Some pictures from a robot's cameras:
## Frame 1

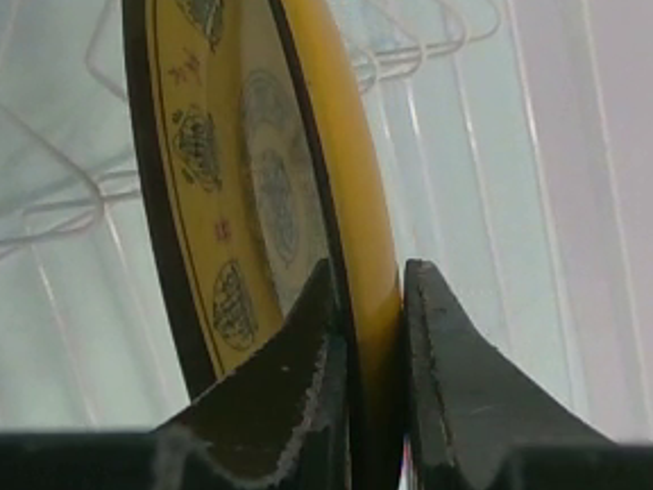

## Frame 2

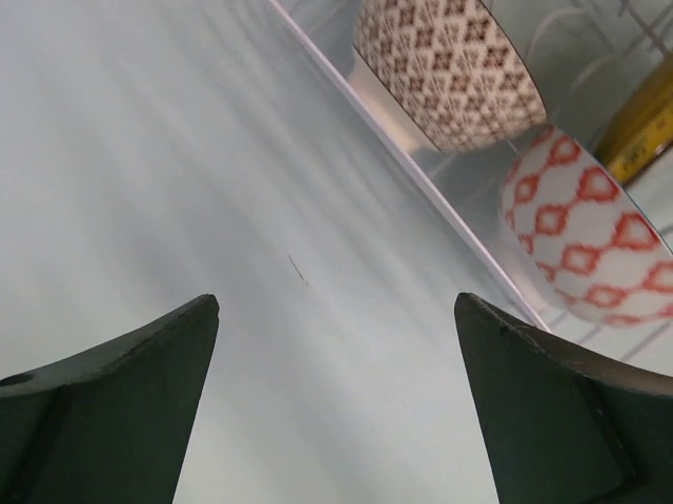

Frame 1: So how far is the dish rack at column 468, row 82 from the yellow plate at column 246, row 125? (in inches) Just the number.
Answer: 13.0
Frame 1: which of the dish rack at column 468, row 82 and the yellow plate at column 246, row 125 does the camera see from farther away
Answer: dish rack
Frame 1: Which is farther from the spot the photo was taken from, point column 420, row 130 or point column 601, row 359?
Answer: point column 601, row 359
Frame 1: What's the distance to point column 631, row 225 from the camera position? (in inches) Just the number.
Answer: 20.6
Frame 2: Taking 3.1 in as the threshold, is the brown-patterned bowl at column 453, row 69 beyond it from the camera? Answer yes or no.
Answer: Yes.
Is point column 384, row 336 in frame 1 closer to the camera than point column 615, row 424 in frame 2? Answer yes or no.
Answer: No.
